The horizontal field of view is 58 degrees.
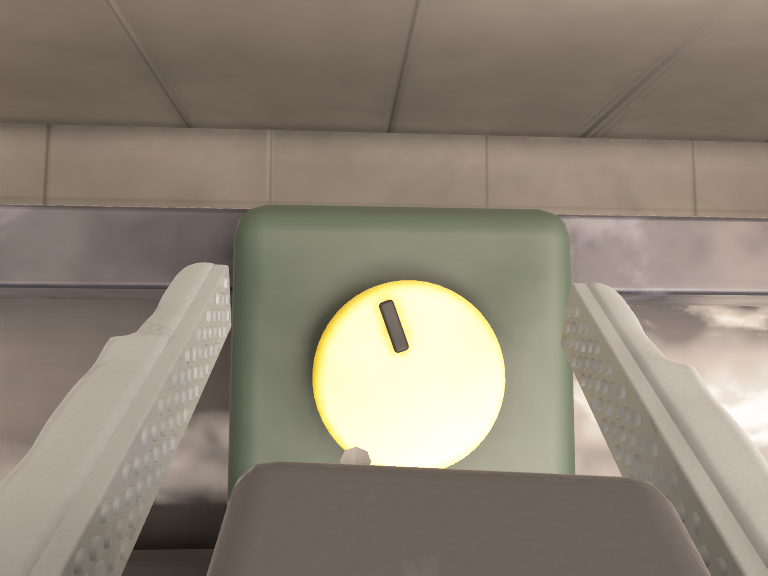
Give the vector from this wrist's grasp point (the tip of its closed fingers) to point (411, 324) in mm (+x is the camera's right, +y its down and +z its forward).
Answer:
(4, 6, 16)

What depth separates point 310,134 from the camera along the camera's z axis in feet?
3.705

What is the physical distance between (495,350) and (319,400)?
0.049 m

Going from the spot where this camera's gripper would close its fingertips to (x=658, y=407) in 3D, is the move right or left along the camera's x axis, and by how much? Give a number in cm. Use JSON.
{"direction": "right", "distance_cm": 4.3}

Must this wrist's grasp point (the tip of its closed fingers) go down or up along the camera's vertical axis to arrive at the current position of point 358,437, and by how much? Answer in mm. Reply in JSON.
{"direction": "down", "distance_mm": 35}

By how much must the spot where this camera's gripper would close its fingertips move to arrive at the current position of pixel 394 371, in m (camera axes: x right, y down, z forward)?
(-0.001, 0.018, 0.015)

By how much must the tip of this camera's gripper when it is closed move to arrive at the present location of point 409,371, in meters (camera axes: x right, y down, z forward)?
(0.003, 0.018, 0.015)

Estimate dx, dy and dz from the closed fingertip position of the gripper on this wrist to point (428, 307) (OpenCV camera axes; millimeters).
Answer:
(8, 1, 17)

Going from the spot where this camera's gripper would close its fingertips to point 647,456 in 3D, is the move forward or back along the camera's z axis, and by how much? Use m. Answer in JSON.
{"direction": "back", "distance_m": 0.053}

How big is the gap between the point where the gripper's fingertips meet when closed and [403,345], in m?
0.017

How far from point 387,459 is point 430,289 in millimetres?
46

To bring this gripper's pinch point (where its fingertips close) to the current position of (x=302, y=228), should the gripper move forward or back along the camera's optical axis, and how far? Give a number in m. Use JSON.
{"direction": "forward", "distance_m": 0.027}

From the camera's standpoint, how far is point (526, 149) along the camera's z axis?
115.1 cm

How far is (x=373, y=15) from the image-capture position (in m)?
0.747

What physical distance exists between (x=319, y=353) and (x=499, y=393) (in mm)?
49

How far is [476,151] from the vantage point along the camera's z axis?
114.5 centimetres

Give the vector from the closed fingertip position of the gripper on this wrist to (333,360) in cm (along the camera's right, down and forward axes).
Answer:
(-1.7, 1.5, 1.4)

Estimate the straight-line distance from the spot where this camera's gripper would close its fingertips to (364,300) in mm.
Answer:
19

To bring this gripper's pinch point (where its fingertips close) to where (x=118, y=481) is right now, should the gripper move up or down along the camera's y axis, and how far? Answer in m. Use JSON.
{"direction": "down", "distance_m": 0.023}

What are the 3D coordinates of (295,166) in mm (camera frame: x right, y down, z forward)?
(-142, -196, 1122)
